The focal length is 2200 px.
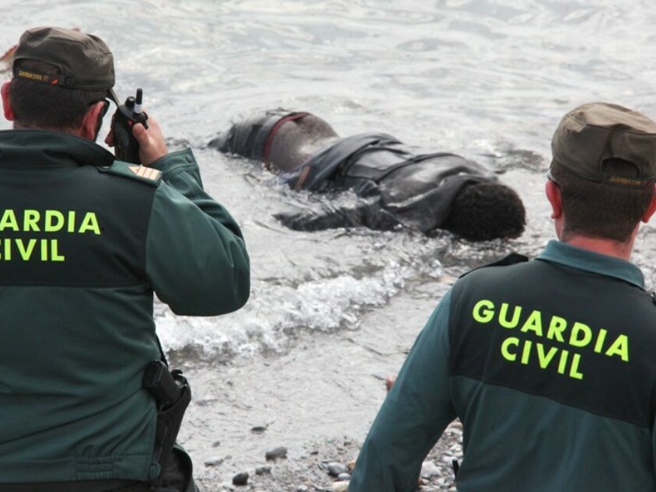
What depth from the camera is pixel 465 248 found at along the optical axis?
50.5 ft

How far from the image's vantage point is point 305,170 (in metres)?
17.0

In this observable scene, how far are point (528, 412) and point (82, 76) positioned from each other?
55.4 inches

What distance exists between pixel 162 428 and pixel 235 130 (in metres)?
14.1

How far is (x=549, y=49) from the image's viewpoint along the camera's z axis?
99.7 ft

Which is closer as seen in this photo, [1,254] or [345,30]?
[1,254]

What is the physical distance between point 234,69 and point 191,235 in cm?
2228

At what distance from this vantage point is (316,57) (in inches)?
1129

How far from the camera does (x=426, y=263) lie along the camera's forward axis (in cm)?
1487

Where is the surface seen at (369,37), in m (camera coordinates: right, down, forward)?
(0.58, -2.90, 30.66)

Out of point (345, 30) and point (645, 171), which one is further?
point (345, 30)

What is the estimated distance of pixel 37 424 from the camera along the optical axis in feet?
15.9

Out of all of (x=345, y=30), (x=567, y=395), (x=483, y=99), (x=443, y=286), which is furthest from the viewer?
(x=345, y=30)

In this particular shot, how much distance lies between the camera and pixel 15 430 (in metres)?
4.85

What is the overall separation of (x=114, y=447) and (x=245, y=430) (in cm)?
460

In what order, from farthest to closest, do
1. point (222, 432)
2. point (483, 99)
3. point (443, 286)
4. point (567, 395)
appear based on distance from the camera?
point (483, 99) > point (443, 286) > point (222, 432) > point (567, 395)

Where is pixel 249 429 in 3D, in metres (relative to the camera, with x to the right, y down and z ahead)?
(-0.34, 0.80, 9.64)

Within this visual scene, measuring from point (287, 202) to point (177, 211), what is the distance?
39.5 ft

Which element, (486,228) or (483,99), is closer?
(486,228)

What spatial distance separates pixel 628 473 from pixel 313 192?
1279cm

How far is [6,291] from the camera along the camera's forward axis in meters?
4.82

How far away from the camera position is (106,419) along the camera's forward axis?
16.4 ft

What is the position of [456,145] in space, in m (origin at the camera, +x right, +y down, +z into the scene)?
(1.29, -1.00, 22.02)
